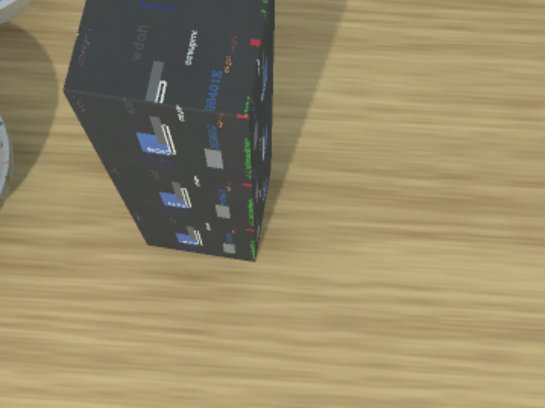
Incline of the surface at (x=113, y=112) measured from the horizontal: 90°
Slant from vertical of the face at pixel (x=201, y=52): 90°
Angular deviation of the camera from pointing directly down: 16°
